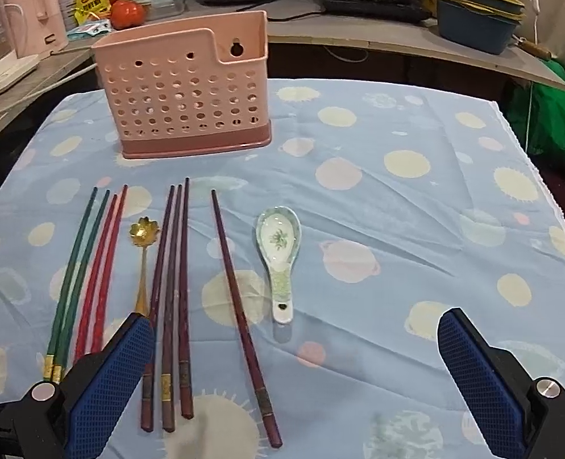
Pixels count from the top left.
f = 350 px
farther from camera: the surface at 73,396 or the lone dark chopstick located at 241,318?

the lone dark chopstick located at 241,318

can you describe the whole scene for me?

a table with a light blue patterned cloth has chopsticks in green, red and dark brownish red laid out on it, along with a gold spoon and a white spoon with a green design. a pink basket with holes stands behind them, and there's a cluttered counter in the background. two dark blue gripper fingers poke in at the bottom corners.

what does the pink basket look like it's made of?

plastic

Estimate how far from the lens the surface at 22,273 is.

27.4 cm

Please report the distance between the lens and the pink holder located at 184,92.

34.1 cm

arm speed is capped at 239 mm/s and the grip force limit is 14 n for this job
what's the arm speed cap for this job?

the arm speed is capped at 239 mm/s.

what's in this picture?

it shows chopsticks and two spoons laid out on a blue patterned tablecloth in front of a pink basket, with a robot gripper's fingers at the bottom.

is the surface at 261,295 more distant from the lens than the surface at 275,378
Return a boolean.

true

